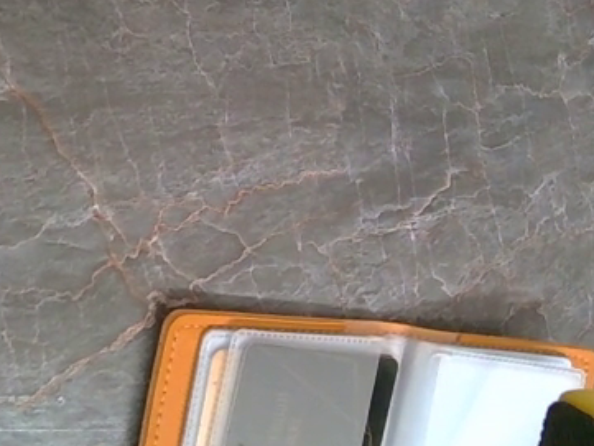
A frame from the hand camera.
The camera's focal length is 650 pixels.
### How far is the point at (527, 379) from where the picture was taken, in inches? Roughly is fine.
9

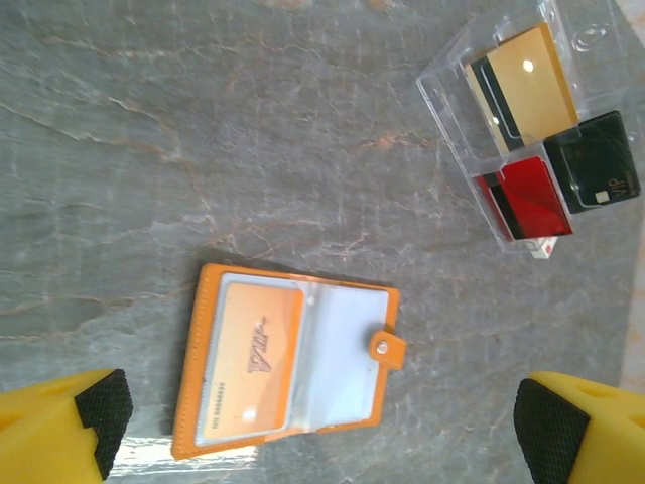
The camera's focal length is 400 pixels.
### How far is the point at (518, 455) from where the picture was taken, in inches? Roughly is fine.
17

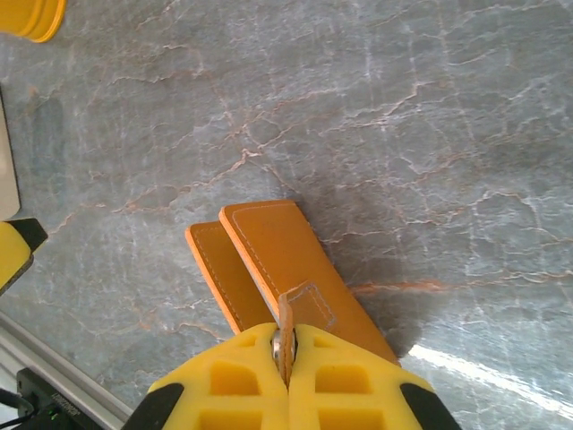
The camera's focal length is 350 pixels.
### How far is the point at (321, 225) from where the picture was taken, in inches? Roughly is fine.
8

